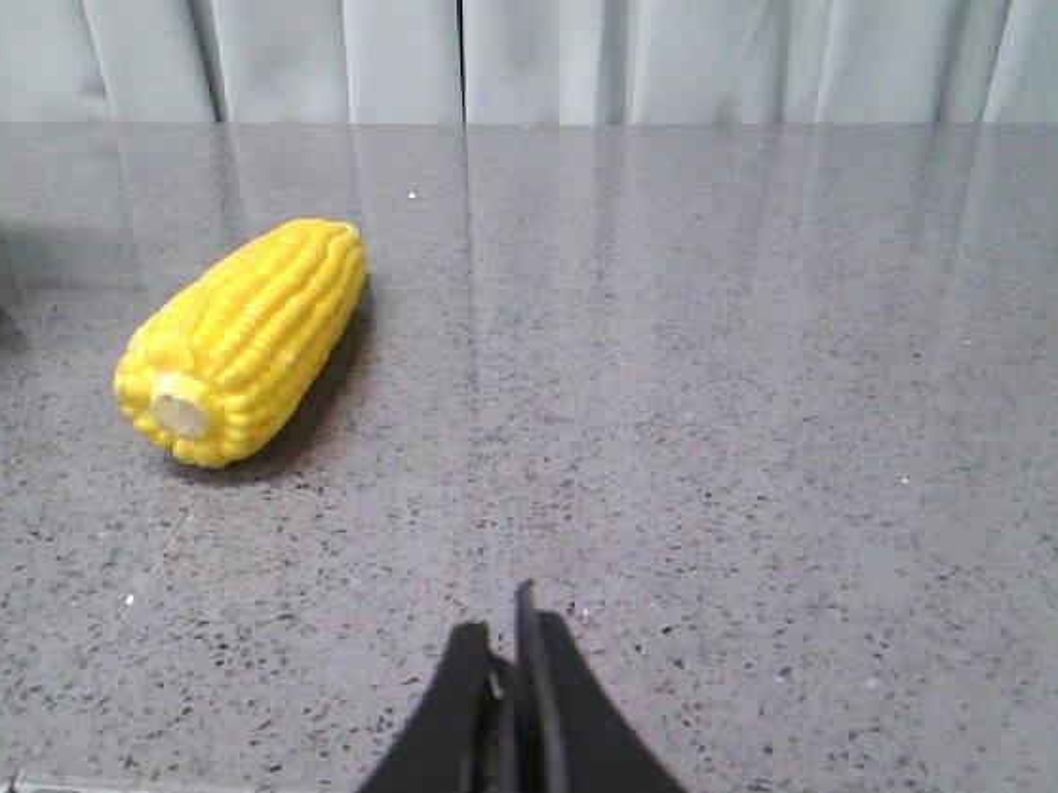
For the corn, the width is 4.9 cm.
From the viewpoint of this photo, the corn is 27.0 cm away.
